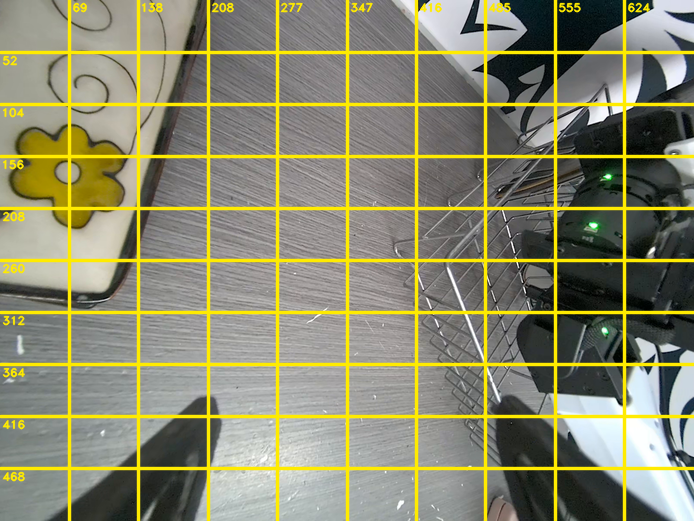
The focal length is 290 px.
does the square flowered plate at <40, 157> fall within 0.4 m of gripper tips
Yes.
